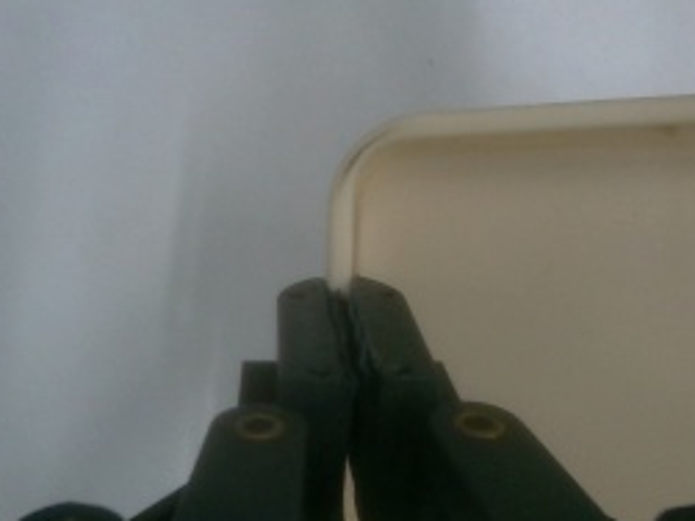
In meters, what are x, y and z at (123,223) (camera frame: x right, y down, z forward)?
(-0.058, -0.010, 0.151)

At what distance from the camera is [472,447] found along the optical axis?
7.1cm

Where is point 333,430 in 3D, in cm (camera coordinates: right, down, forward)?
(-0.2, 2.3, 8.1)

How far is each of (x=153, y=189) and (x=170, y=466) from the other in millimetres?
71

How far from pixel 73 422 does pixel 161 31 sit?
0.107 metres

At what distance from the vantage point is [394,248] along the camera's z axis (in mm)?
154

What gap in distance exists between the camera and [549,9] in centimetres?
21.5

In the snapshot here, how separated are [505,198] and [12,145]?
0.122 meters

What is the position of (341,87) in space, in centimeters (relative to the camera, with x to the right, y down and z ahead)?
(-0.2, -5.1, 18.1)

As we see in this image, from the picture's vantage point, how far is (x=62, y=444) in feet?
0.445

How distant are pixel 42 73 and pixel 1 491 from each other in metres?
0.105

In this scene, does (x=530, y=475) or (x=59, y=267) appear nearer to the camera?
(x=530, y=475)

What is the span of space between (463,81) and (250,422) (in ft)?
0.501

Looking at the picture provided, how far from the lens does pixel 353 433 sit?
0.283 ft

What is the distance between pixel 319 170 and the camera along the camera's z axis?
17.3 centimetres

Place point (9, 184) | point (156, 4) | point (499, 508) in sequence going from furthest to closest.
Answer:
point (156, 4), point (9, 184), point (499, 508)

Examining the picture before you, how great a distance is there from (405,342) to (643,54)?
185mm

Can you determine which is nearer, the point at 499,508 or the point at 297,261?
the point at 499,508

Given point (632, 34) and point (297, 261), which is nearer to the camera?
point (297, 261)

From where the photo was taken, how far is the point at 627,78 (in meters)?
0.221

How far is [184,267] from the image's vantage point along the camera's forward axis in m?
0.155

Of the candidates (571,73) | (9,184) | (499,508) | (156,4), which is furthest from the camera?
(571,73)

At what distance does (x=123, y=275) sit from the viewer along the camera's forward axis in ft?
0.488
